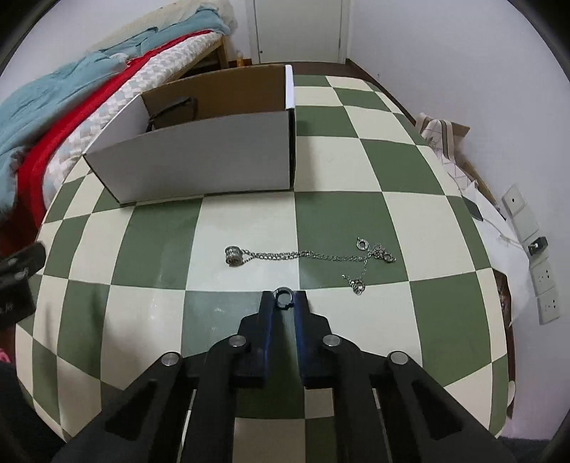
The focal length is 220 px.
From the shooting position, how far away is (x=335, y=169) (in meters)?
0.18

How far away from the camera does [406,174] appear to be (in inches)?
7.23

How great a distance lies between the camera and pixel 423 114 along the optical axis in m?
0.50

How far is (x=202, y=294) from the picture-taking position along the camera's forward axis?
0.13m

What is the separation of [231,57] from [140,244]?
2286mm

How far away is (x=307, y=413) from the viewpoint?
96mm

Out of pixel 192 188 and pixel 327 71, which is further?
pixel 327 71

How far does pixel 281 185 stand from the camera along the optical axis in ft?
0.55

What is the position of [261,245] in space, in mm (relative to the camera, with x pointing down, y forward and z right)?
(3, 150, -15)

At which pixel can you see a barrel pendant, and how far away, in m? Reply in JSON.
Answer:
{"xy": [233, 256], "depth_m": 0.142}

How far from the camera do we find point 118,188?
6.17 inches

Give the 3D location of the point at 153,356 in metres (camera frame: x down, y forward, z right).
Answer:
(0.075, 0.111, -0.086)

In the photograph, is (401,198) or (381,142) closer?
(401,198)

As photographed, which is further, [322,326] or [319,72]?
[319,72]

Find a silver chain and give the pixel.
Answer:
[306,255]

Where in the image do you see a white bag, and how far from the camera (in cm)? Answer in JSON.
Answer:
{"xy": [445, 142], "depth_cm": 53.8}

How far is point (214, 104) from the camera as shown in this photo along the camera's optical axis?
20.6 centimetres

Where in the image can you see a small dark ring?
(284, 296)

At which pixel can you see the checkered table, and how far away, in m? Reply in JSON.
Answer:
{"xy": [356, 167], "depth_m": 0.187}

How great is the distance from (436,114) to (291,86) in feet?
3.44

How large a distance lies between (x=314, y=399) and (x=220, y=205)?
0.500 ft

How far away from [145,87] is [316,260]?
29.95 inches

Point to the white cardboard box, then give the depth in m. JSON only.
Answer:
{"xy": [200, 160], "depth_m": 0.142}
